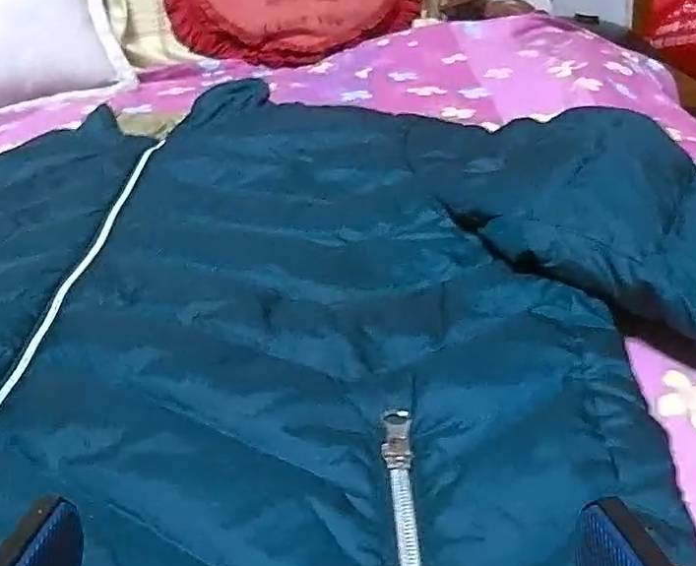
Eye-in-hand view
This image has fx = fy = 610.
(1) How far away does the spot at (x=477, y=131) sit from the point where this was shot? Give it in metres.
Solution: Maybe 0.460 metres.
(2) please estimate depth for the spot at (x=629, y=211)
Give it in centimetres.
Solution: Looks like 29.5 centimetres.
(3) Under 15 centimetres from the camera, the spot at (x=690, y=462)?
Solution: nope
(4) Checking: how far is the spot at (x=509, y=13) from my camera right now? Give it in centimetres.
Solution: The camera is 102.9 centimetres from the spot at (x=509, y=13).
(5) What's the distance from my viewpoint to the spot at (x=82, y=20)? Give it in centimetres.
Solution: 84.8 centimetres from the camera.
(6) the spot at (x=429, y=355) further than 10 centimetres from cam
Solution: yep
